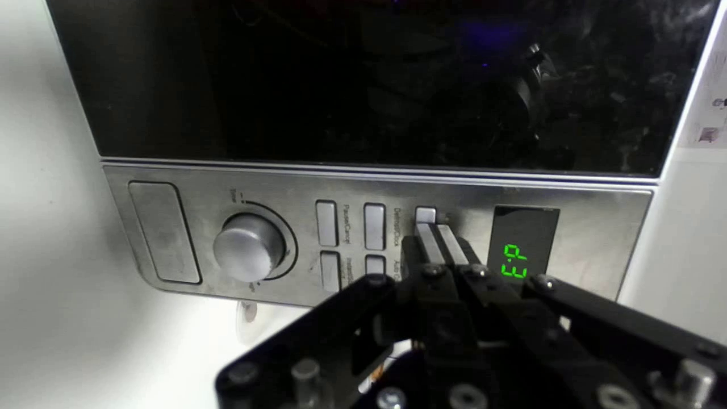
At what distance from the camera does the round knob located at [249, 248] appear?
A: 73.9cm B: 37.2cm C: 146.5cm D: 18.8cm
D

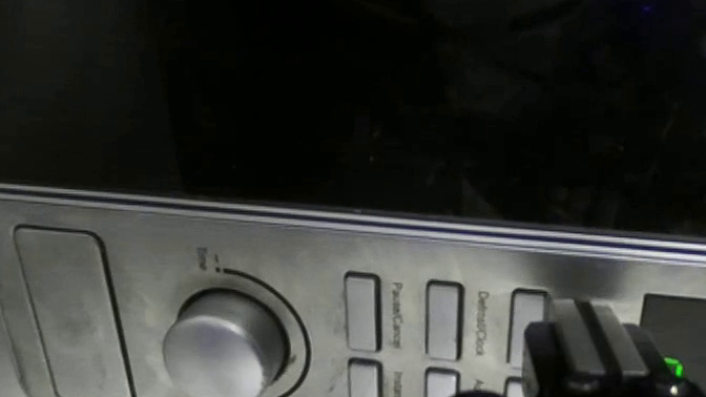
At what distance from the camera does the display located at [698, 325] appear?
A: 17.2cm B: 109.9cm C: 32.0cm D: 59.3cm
A

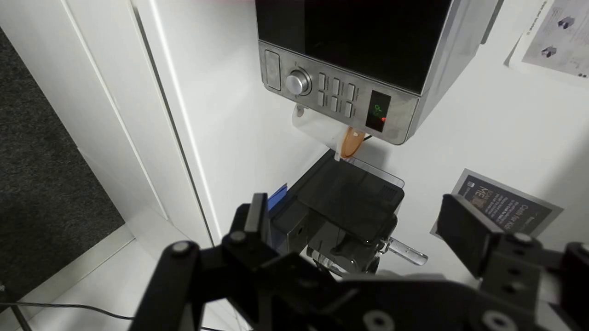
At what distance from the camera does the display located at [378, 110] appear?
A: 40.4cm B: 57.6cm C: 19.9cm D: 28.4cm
A

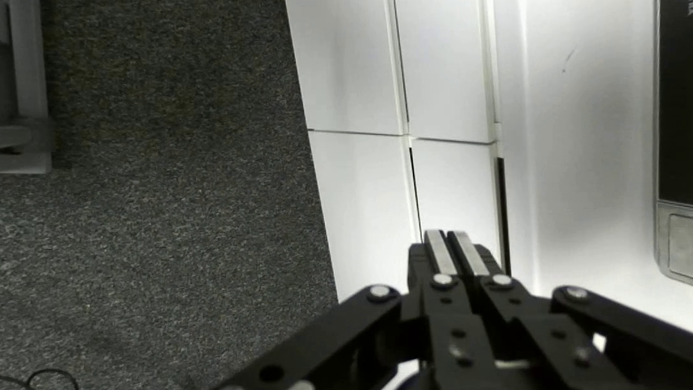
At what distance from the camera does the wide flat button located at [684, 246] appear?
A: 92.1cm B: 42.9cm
B

